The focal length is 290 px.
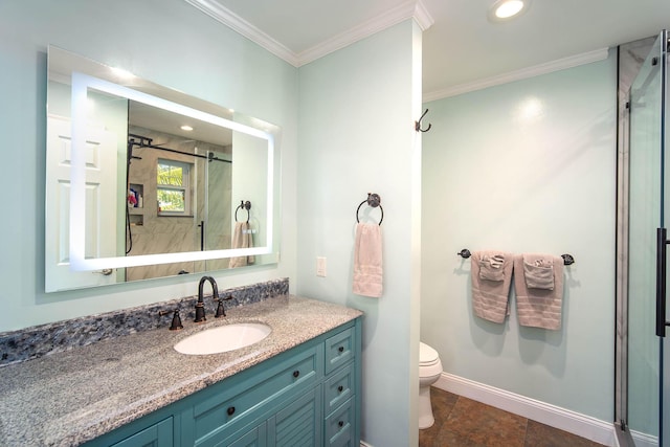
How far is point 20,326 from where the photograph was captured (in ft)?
3.34

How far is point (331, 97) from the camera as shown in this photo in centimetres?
190

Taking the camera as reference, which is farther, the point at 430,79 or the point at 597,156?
the point at 430,79

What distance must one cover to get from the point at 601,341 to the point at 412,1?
236 cm

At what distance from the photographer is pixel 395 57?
1613 mm

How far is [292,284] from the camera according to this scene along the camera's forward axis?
2068 mm

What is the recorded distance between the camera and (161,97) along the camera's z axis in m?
1.38

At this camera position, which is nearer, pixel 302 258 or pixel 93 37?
pixel 93 37

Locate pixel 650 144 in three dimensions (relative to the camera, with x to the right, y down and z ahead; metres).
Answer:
(1.55, -0.39, 1.42)

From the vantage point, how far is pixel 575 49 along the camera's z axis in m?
1.88

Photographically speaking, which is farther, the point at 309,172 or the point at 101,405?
the point at 309,172

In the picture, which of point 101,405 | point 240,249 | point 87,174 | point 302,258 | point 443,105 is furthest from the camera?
point 443,105

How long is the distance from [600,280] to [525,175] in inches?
32.9

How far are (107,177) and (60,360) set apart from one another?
2.31 feet

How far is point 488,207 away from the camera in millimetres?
2293

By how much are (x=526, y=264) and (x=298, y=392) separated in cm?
174

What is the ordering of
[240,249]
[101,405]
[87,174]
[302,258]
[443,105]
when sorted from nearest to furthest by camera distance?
[101,405] < [87,174] < [240,249] < [302,258] < [443,105]

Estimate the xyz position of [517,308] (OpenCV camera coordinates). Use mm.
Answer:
(1315, 611, 2088)

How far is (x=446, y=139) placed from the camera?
8.18 ft

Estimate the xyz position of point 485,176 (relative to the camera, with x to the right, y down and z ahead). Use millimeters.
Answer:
(1197, -375, 2311)

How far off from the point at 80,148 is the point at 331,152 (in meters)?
1.25

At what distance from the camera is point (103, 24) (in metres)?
1.21

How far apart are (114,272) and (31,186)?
0.42 m
